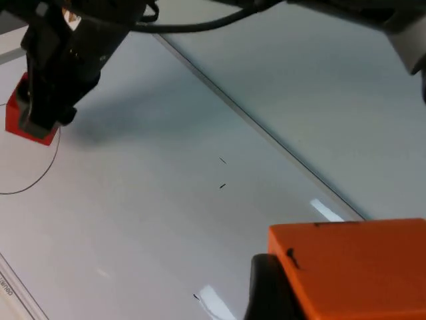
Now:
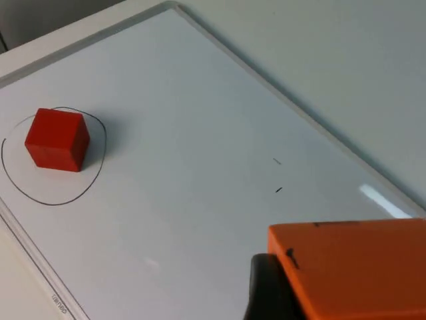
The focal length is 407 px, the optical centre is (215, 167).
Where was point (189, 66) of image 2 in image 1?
[143, 71]
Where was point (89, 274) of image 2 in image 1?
[37, 259]
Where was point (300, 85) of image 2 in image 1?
[246, 94]
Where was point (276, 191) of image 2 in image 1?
[220, 187]
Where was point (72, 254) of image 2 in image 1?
[20, 240]
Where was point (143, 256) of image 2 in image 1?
[91, 243]
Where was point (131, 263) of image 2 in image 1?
[79, 250]
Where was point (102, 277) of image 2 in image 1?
[50, 262]
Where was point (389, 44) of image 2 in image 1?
[326, 63]
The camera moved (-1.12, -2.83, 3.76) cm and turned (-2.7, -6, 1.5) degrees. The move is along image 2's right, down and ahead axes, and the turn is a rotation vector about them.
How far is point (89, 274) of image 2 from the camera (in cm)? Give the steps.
In image 1: (37, 259)
Lens distortion: small
Corrected for the turn = (37, 259) rotated by (2.7, 6, -1.5) degrees = (89, 240)
Shift in y = 240 - 274 = -34 px
Pixels from centre = 240 - 167 = 73 px
Depth = (focal length * move down - pixels from centre * move ahead) / shift = (407 * (-2.83) - 73 * 3.76) / (-34) = (-1151.81 - 274.48) / (-34) = -1426.29 / (-34) = 41.9 cm
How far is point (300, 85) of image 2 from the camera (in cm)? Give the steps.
In image 1: (246, 94)
Lens distortion: small
Corrected for the turn = (246, 94) rotated by (2.7, 6, -1.5) degrees = (288, 72)
Shift in y = 72 - 85 = -13 px
Pixels from centre = 72 - 167 = -95 px
Depth = (focal length * move down - pixels from centre * move ahead) / shift = (407 * (-2.83) - (-95) * 3.76) / (-13) = (-1151.81 - (-357.2)) / (-13) = -794.61 / (-13) = 61.1 cm
